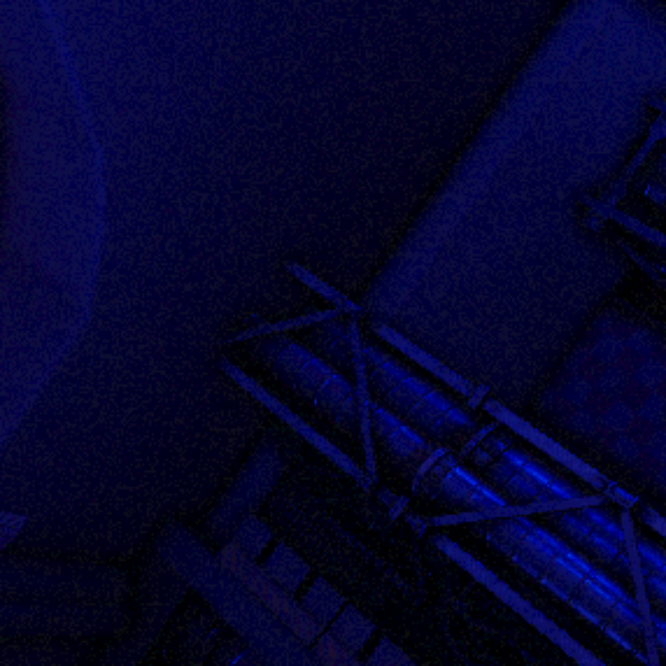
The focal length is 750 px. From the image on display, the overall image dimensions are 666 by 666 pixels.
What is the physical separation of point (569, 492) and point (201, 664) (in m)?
7.12

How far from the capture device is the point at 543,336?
48.1ft

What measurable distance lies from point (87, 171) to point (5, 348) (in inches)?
114

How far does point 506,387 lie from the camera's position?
14669 mm

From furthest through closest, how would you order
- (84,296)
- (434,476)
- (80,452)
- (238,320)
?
(238,320) > (80,452) > (84,296) > (434,476)

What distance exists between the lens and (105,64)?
967 centimetres

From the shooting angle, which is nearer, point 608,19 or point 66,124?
point 66,124

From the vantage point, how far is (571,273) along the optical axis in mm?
14614

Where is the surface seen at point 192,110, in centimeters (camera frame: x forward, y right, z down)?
(1061, -163, -264)

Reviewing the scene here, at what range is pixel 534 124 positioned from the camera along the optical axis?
14126 millimetres

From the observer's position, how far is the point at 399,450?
1063 centimetres

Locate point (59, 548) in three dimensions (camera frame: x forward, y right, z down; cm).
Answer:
(1246, -432, 355)

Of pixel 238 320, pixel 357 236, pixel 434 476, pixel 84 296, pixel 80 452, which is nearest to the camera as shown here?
pixel 434 476

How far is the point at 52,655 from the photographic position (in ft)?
42.1

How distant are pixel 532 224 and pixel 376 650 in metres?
8.32

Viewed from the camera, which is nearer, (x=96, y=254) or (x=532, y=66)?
(x=96, y=254)

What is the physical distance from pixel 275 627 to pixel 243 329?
16.2ft

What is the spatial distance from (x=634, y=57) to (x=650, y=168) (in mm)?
1973

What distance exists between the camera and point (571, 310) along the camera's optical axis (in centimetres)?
1472

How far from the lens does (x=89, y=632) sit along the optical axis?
41.8 ft

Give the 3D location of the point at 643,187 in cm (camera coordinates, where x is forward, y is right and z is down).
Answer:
(1437, 602, -274)

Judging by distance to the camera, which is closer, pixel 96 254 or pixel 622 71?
pixel 96 254

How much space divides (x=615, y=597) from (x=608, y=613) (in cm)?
22
